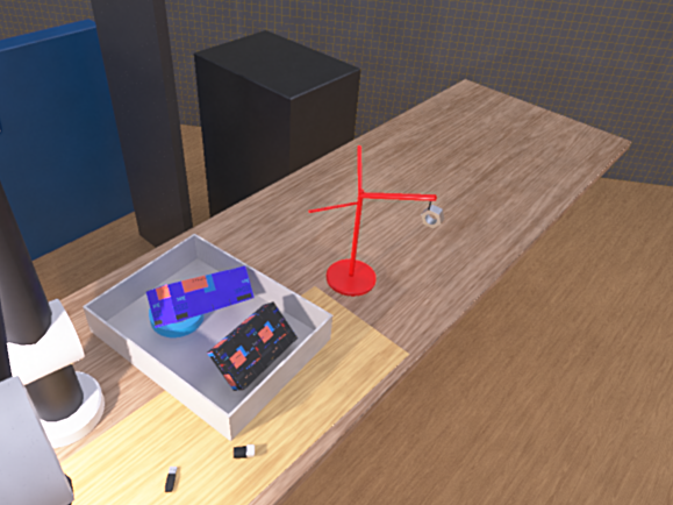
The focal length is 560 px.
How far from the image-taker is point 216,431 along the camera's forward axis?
100.8cm

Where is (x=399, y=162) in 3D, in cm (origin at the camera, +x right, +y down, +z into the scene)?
(19.4, -28.0, 173.4)

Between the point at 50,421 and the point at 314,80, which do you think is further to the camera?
the point at 314,80

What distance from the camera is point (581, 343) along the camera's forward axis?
2307mm

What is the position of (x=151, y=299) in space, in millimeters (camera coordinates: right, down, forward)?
(-352, 90, 1060)

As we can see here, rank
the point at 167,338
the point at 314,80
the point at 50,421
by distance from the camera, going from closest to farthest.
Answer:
the point at 50,421
the point at 167,338
the point at 314,80

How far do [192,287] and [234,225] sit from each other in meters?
0.40

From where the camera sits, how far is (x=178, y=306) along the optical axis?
3.403 ft

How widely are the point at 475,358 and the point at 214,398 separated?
1.40 metres

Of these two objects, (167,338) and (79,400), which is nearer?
(79,400)

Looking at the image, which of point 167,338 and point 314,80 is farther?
point 314,80

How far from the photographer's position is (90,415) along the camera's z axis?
975 mm

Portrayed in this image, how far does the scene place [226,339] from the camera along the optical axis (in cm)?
106.2

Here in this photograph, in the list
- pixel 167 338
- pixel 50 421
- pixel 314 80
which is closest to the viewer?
pixel 50 421

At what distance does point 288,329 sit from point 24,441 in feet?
2.49

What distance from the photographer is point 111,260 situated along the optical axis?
2.48 m

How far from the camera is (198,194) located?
113.74 inches

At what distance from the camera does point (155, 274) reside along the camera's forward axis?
1.24 metres

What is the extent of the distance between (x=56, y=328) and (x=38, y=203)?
171.3 cm

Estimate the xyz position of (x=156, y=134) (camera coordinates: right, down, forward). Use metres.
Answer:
(-0.668, -0.437, 2.050)

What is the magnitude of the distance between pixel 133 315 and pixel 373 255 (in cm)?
58.2

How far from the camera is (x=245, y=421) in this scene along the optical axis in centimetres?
101.1

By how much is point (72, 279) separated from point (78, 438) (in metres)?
1.57
